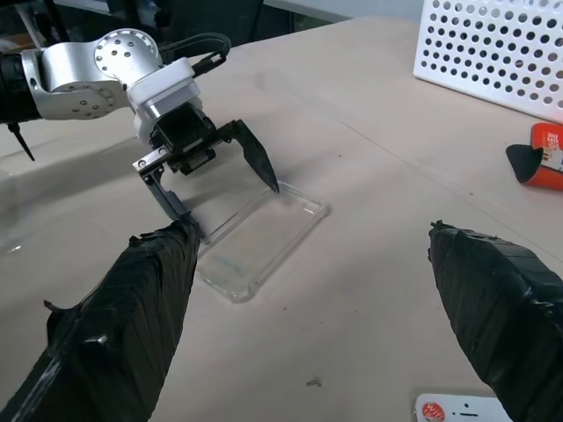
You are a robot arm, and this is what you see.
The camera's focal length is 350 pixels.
Prompt: What's the range from the camera to the case at column 259, row 237? In mm, please. Digits only.
Response: 280

Prompt: the point at column 528, row 243 further than 400 mm from cam
Response: No.

Prompt: Report the depth value at the point at column 508, row 333. In mm, please. Digits only.
Response: 66

Prompt: Depth reading at the point at column 266, row 342? In mm, please. Digits only.
Response: 214

